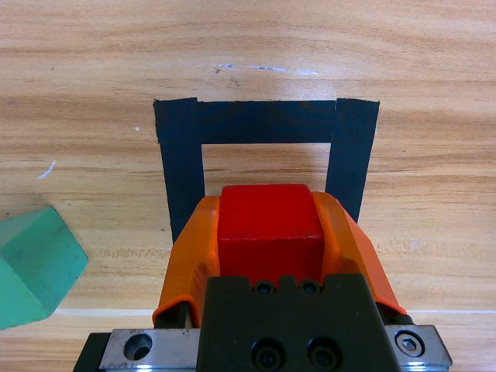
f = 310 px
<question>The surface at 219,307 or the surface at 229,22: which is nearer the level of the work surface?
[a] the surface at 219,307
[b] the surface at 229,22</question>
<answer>b</answer>
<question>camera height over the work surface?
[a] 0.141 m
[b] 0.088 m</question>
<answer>a</answer>
